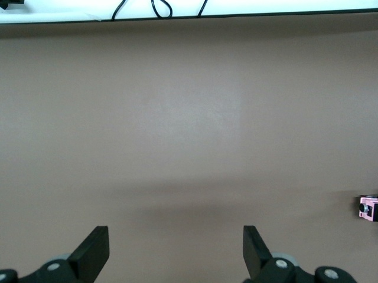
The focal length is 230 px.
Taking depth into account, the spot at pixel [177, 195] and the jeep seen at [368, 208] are 47.6 cm apart.
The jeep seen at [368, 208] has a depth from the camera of 56.4 cm.
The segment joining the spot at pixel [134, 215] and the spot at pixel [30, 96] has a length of 40.8 cm.
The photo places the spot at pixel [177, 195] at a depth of 58.2 cm.
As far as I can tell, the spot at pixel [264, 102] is 58.6 cm from the camera.
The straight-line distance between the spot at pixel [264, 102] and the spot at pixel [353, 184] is 31.2 cm.
